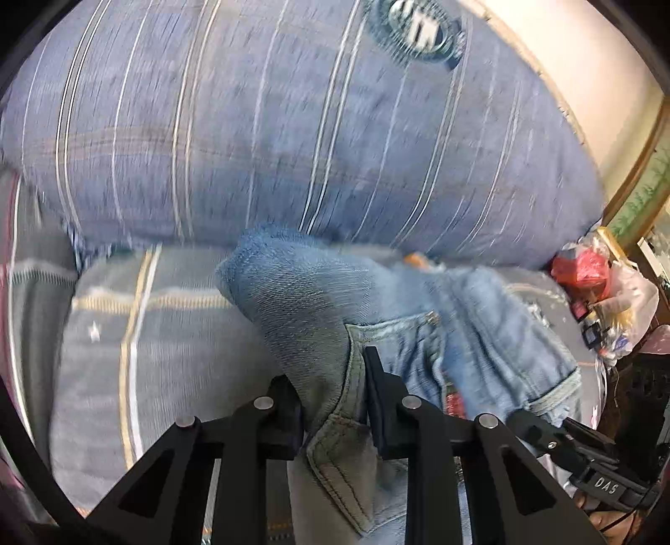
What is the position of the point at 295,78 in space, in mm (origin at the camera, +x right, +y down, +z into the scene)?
(-36, -202, 186)

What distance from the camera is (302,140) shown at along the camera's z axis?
22.6 cm

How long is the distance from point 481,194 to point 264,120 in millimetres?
339

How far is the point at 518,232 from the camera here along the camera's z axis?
1.439 feet

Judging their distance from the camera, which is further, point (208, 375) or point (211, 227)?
point (211, 227)

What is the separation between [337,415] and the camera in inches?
3.37

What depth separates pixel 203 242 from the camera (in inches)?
10.22

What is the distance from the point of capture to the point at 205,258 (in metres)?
0.25

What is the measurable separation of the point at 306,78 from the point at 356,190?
0.14 m

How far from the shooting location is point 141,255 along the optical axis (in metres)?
0.22

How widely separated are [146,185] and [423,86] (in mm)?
327

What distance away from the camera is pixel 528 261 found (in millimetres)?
544

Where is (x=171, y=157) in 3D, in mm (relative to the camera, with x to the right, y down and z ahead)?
(-154, -124, 185)

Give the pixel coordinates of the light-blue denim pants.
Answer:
[317, 310]

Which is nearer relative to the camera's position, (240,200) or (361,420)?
(361,420)

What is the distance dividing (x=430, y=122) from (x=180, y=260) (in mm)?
334

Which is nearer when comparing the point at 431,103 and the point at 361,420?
the point at 361,420

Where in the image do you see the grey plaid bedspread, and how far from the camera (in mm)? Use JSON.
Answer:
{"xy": [166, 344], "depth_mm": 179}

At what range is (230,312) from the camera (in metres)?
0.22
